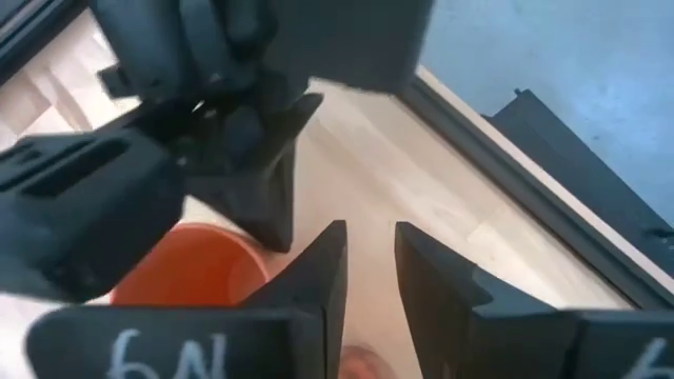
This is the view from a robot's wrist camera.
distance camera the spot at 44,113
34.0 centimeters

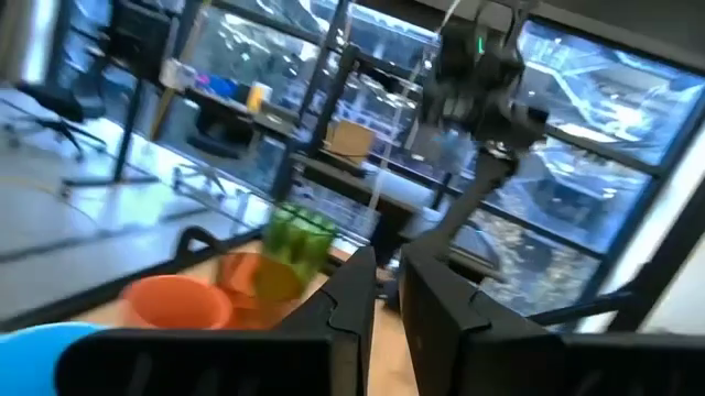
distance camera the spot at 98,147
322.4 centimeters

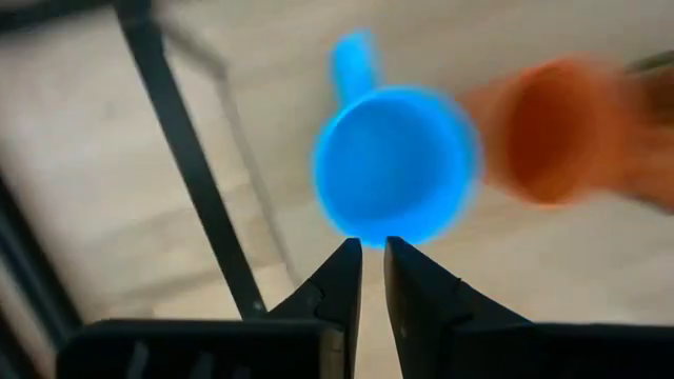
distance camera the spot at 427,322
6.2 centimeters

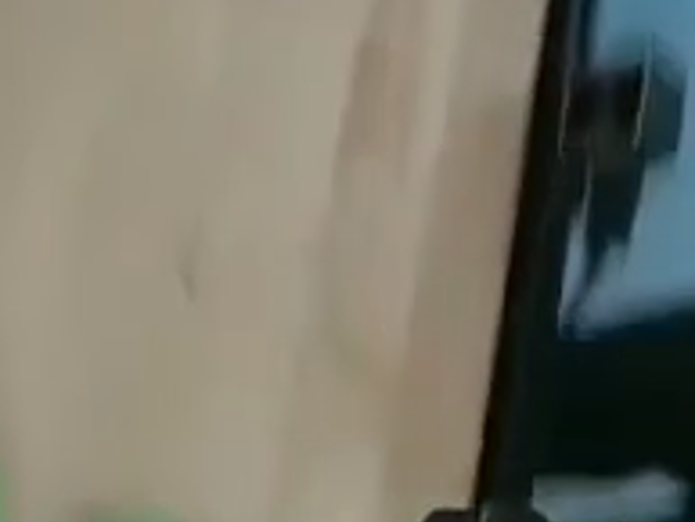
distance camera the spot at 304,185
46.6 centimeters

